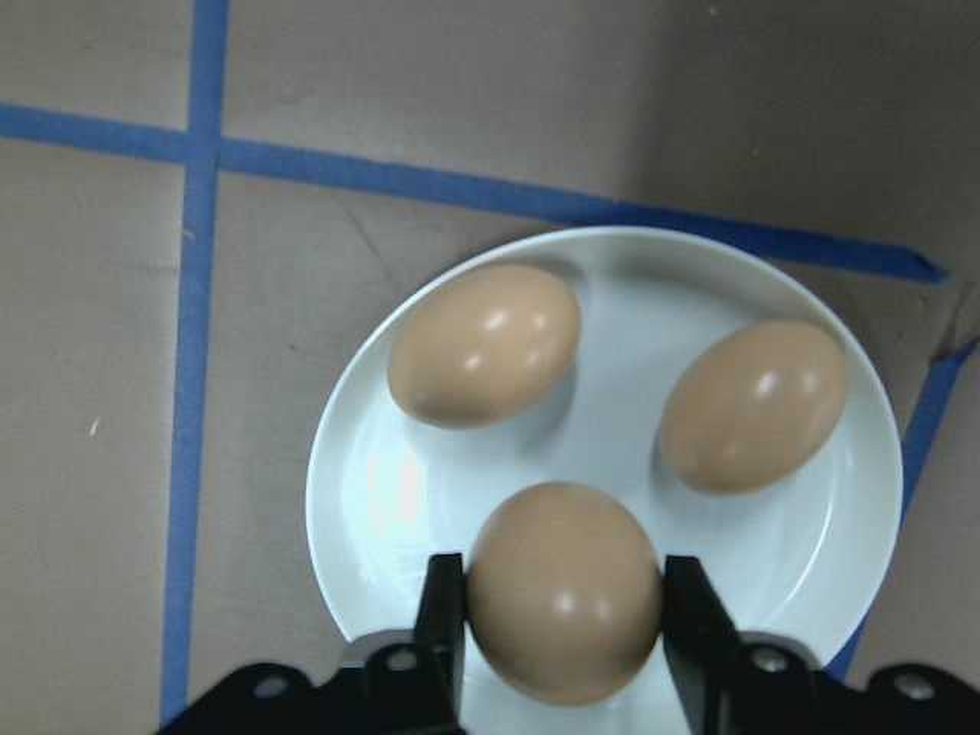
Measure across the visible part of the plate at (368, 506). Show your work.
Actual size ≈ 17.3 cm
Edge pixels: (319, 425), (898, 453)
Size in the image = √((898 - 319)² + (453 - 425)²) = 580 px
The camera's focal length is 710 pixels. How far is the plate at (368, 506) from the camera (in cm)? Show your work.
Distance = focal length · actual size / size in the image = 710 · 17.3 / 580 = 21.2 cm
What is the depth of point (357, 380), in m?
0.21
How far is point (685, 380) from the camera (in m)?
0.20
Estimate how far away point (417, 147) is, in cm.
20.8
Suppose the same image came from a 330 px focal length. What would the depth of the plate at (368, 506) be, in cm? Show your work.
Distance = focal length · actual size / size in the image = 330 · 17.3 / 580 = 9.8 cm
